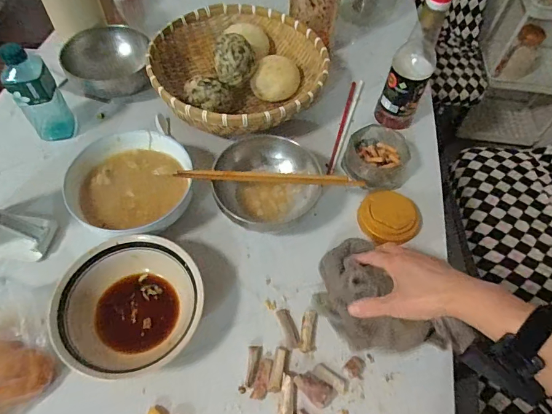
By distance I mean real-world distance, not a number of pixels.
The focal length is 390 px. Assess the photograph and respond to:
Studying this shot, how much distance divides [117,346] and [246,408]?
0.168 metres

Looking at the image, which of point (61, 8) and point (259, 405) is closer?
point (259, 405)

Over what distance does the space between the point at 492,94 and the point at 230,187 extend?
161.8 cm

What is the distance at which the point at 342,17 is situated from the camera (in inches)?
34.20

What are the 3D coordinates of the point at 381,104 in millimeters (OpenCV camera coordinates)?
(185, -180, 683)

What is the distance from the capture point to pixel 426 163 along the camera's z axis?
2.183 feet

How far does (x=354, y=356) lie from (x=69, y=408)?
33.5cm

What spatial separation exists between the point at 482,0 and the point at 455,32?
0.119 metres

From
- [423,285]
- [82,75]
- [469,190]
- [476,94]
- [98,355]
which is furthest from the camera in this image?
[476,94]

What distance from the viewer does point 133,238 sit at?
0.512 metres

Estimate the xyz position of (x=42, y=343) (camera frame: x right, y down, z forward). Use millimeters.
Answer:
(-273, 160, 457)

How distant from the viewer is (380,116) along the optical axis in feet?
2.325

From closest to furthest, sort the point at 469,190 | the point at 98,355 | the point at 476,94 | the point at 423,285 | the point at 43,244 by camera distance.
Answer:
the point at 423,285
the point at 98,355
the point at 43,244
the point at 469,190
the point at 476,94

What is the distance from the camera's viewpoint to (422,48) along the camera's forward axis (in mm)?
602

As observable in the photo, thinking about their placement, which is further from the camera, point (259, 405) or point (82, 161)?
point (82, 161)

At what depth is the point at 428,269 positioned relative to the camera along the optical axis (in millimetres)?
411

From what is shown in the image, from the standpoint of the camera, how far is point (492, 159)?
1032 millimetres

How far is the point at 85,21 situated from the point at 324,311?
0.664 m

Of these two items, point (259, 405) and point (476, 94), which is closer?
point (259, 405)

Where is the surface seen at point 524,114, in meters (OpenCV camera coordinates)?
(1.054, -0.393, 1.658)

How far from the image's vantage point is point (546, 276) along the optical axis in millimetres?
861

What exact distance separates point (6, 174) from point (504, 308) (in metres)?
0.697

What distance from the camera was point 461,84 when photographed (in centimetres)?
124.9
